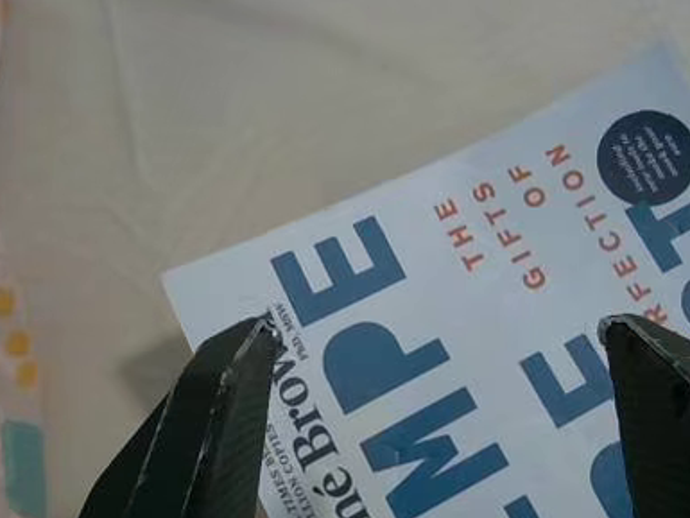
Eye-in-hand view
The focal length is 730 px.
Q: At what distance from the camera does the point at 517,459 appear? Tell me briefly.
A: Looks like 9.4 in.
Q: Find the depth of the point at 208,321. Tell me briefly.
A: That's 9.2 in.
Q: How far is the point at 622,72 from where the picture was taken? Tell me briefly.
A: 10.5 in.
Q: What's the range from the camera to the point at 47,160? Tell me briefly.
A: Somewhere near 14.2 in.
